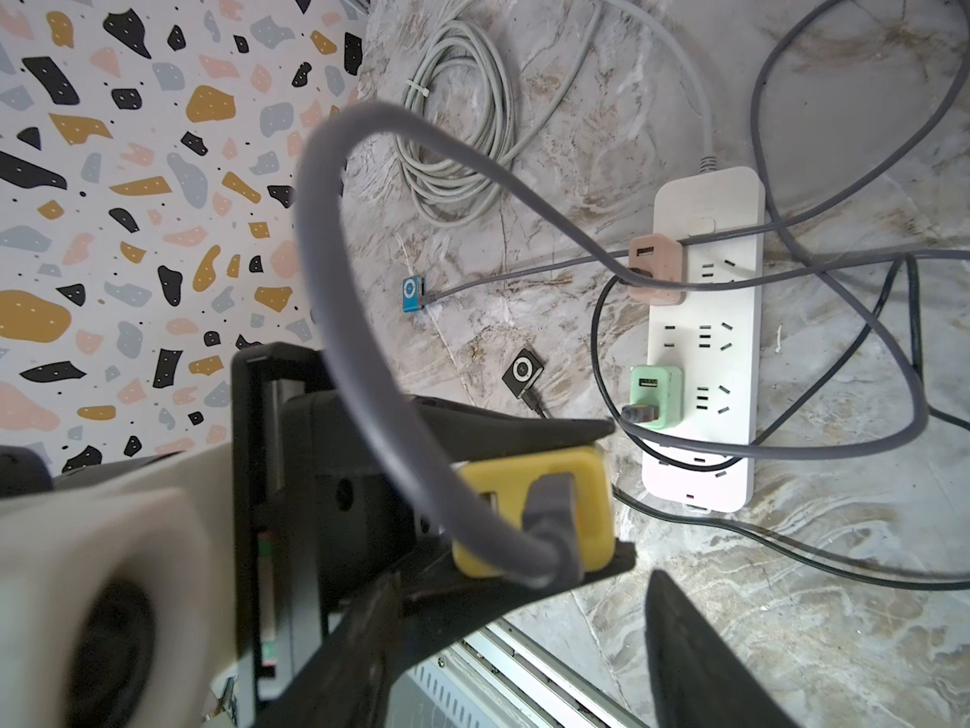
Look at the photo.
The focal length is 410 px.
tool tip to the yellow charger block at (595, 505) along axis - 0.4 in
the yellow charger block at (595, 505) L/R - right
